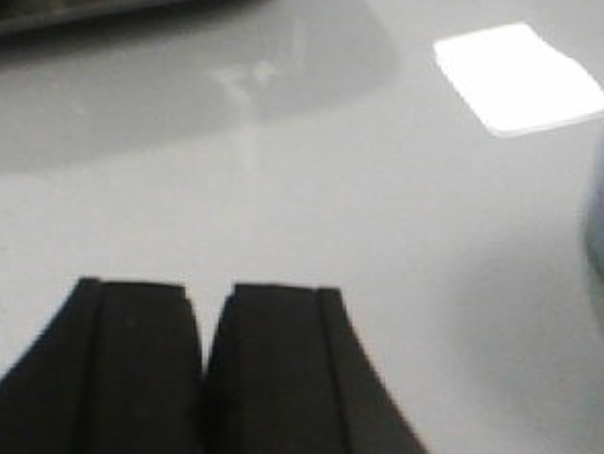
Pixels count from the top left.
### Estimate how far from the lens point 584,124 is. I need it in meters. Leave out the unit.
0.534

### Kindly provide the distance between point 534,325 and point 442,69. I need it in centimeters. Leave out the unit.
18.4

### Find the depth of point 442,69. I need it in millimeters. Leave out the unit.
567

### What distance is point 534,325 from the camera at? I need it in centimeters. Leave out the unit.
43.5

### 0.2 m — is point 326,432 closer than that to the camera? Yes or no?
Yes.

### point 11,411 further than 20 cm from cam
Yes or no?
No.

